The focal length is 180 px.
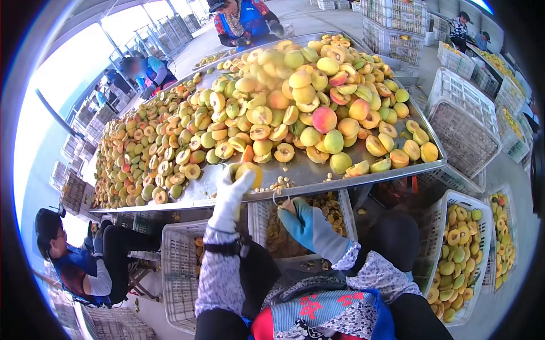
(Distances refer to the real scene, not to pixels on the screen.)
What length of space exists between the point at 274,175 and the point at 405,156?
0.383 meters

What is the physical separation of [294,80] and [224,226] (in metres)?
0.399

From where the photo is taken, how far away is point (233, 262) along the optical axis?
32.9 centimetres

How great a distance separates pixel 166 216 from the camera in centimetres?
108.8

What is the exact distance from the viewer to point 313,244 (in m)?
0.307

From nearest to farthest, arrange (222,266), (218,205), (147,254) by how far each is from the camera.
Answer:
(222,266) < (218,205) < (147,254)

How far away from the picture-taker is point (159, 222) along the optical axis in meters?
0.982

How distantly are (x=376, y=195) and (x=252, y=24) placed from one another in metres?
1.410

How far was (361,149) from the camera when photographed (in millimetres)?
479

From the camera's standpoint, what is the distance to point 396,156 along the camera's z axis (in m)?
0.382

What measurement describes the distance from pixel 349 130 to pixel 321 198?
1.259ft

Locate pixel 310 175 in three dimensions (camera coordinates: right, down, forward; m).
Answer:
(0.087, 0.004, 0.491)

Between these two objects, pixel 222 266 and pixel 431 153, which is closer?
pixel 222 266

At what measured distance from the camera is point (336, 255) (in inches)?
11.32

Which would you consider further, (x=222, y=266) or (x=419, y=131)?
(x=419, y=131)

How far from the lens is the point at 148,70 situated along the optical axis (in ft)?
3.769

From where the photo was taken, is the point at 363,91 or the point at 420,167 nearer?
the point at 420,167

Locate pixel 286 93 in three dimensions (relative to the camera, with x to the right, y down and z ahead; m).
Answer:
(0.017, -0.229, 0.454)

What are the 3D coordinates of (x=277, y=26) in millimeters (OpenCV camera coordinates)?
(-18, -1058, 910)

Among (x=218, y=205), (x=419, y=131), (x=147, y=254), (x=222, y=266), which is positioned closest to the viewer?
(x=222, y=266)

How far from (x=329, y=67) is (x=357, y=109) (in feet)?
0.486

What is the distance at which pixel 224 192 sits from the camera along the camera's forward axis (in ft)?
1.150

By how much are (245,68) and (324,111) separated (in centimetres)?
33.8
